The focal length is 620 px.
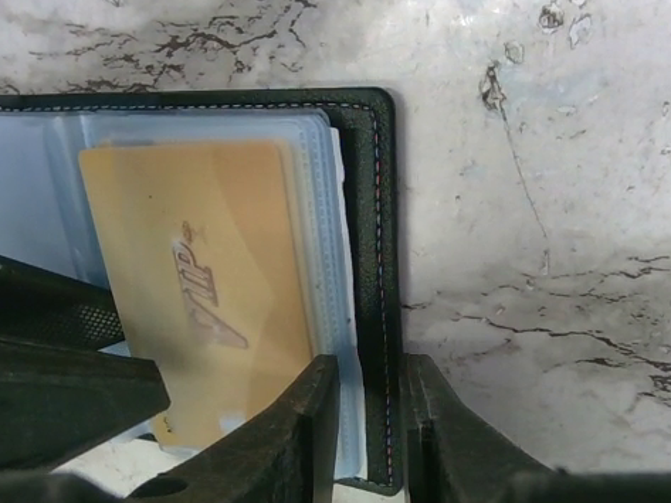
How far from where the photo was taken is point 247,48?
0.147 metres

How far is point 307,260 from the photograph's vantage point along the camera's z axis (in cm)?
14.3

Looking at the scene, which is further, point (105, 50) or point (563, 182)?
point (105, 50)

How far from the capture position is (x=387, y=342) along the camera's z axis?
0.483ft

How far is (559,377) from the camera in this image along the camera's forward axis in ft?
0.439

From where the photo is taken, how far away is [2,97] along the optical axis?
184mm

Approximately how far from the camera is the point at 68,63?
0.171 metres

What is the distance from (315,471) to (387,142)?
71 mm

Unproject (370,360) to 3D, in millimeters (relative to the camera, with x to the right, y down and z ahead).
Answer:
(9, 27, 149)

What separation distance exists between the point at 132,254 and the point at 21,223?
4.4cm

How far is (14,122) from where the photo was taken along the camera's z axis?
174 millimetres

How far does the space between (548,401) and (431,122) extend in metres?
0.069

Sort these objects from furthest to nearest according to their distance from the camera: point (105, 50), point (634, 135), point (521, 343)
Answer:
point (105, 50)
point (521, 343)
point (634, 135)

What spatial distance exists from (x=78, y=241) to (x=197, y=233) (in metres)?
0.043

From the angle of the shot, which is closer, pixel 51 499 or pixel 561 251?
pixel 51 499

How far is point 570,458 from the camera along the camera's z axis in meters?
0.138

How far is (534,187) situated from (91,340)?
0.403ft

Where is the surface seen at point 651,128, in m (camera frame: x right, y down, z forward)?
(0.060, -0.024, 0.113)

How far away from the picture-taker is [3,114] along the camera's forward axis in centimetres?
17.8

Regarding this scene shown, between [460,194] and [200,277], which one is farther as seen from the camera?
[200,277]

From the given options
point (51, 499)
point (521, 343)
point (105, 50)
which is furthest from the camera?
point (105, 50)

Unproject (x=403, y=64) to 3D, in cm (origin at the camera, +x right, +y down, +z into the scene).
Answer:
(1.5, -3.9, 13.1)

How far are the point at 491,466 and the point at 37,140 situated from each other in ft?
0.486
